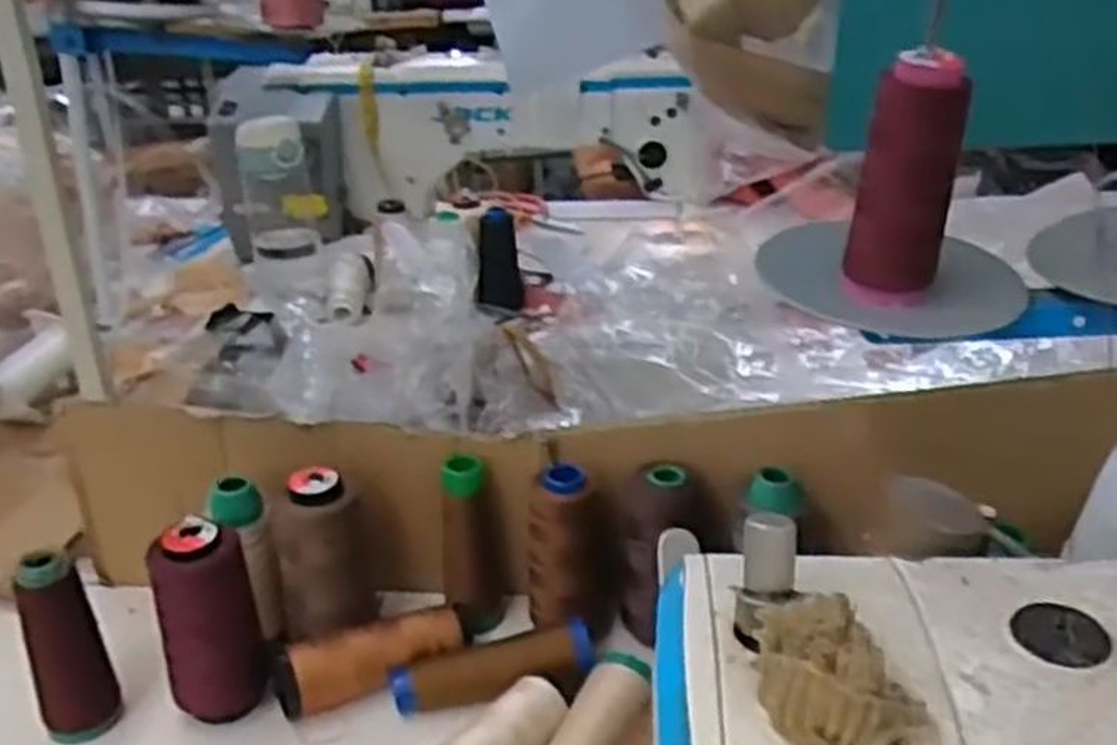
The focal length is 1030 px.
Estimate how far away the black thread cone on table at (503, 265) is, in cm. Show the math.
Endpoints: (501, 207), (501, 309)
Actual size ≈ 10.4 cm
Apparent size = 309 - 207 = 102 px
Distance from the camera = focal length · actual size / apparent size = 1030 · 10.4 / 102 = 105.0 cm
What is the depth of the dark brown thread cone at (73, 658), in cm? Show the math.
Endpoints: (44, 550), (89, 740)
Actual size ≈ 10.4 cm
Apparent size = √((89 - 44)² + (740 - 550)²) = 195 px
Distance from the camera = focal length · actual size / apparent size = 1030 · 10.4 / 195 = 54.9 cm
